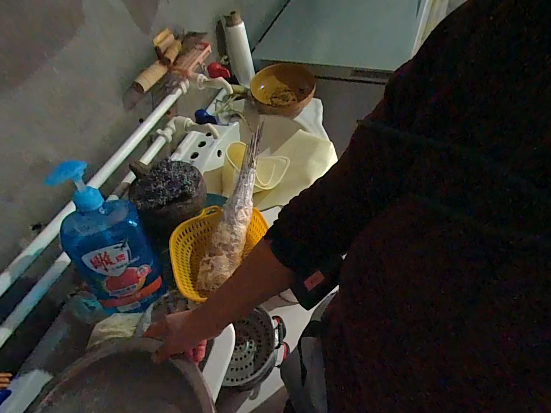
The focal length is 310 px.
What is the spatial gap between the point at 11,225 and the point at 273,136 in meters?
0.68

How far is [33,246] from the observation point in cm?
49.4

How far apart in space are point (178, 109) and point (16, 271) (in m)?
0.57

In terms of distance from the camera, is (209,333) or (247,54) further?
(247,54)

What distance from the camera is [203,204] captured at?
2.074ft

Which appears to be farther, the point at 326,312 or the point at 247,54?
the point at 247,54

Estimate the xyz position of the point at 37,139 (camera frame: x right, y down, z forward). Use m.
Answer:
(-0.420, -0.119, 0.538)

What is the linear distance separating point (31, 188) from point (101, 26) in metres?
0.34

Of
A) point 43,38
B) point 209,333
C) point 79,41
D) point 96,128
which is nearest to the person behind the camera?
point 209,333

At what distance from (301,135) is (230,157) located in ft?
0.79

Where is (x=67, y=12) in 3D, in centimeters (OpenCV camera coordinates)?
(-35.5, -33.2, 52.2)

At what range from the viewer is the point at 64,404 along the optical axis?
47.2 cm

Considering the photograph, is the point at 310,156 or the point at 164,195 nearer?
the point at 164,195

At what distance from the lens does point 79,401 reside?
0.48m

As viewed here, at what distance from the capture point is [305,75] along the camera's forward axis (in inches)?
38.84

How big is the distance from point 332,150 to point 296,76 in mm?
320

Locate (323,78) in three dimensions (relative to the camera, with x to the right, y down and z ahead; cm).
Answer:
(15.7, -42.3, 100.3)

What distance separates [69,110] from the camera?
591mm

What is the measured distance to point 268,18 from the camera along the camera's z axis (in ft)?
4.46

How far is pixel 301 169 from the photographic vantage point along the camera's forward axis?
0.83 m

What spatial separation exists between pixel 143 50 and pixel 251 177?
1.304 feet

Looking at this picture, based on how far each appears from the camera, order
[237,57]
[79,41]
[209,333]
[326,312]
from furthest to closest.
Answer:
[237,57]
[79,41]
[209,333]
[326,312]

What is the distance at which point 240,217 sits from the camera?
0.60 m
